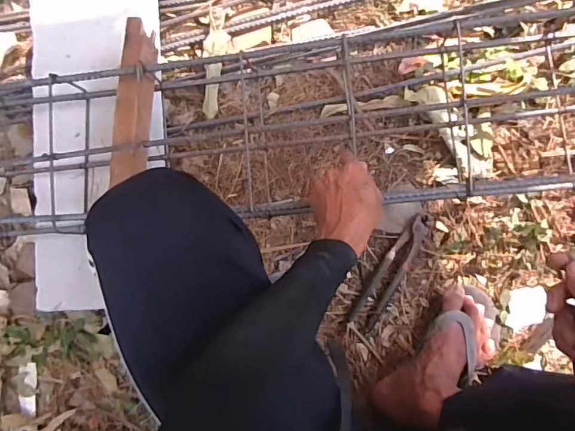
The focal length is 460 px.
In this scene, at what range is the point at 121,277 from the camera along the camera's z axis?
0.45 m

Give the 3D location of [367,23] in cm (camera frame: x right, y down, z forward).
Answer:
(13.9, -33.4, 79.6)

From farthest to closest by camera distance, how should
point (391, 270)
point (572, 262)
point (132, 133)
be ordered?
point (391, 270) > point (132, 133) > point (572, 262)

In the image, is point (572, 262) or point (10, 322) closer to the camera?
point (572, 262)

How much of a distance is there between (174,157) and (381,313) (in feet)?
1.46

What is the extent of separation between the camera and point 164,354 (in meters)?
0.47

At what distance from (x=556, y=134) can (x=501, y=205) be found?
13.7cm

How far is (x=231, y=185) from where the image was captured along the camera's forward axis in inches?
31.48

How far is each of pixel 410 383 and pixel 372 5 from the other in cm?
62.0

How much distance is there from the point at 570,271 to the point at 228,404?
1.184 feet

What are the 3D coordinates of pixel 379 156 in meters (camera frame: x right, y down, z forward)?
(0.157, -0.100, 0.781)

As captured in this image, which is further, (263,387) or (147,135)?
(147,135)

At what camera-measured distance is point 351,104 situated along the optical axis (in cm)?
77.4

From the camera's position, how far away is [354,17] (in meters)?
0.80

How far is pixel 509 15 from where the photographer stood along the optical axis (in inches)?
29.70

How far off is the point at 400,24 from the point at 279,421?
2.141 feet

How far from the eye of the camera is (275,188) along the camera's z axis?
31.07 inches

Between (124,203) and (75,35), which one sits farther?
(75,35)

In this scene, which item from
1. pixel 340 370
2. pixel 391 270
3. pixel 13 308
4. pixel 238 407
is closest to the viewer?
pixel 238 407

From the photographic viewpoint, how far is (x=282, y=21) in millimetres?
825

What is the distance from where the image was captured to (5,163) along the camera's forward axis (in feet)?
2.83

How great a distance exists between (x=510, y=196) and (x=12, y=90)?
91.4 cm

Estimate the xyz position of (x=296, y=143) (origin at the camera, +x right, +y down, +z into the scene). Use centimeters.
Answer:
(1.6, -12.4, 79.1)
